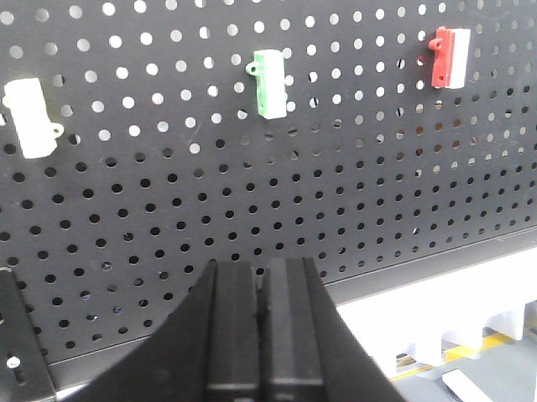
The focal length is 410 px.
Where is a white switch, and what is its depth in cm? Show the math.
Location: (30, 118)
Opposite edges: (19, 80), (47, 155)
Size in pixels = √((47 - 19)² + (155 - 80)²) = 80 px
Actual size ≈ 3.9 cm
Distance from the camera = focal length × actual size / size in pixels = 410 × 3.9 / 80 = 20.0 cm
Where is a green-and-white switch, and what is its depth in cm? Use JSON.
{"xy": [270, 83], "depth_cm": 24.0}
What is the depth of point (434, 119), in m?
0.30
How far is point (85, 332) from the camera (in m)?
0.26
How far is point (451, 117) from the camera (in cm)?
31.0
